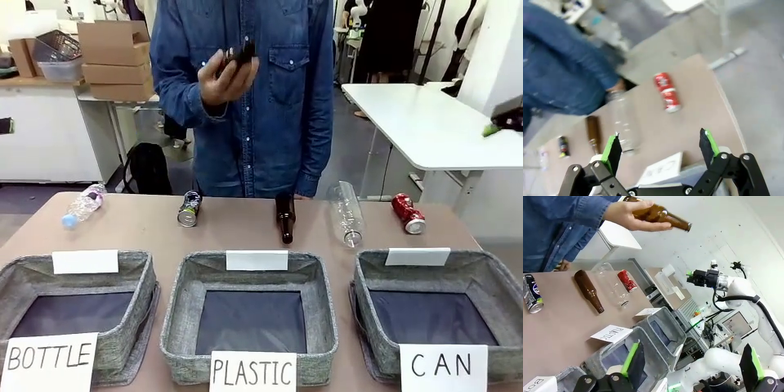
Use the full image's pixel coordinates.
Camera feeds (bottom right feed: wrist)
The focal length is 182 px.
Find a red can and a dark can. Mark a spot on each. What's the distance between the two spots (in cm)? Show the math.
Red can: pixel (627, 280), depth ≈ 97.8 cm
Dark can: pixel (530, 294), depth ≈ 39.0 cm
Offset in the image plane ≈ 17.3 cm
Depth offset = 97.8 - 39.0 = 58.8 cm
Distance = √(offset in the image plane² + depth offset²) = √(17.3² + 58.8²) = 61.3 cm
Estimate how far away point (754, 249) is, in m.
2.949
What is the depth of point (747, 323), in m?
2.538
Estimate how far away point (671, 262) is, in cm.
336.9
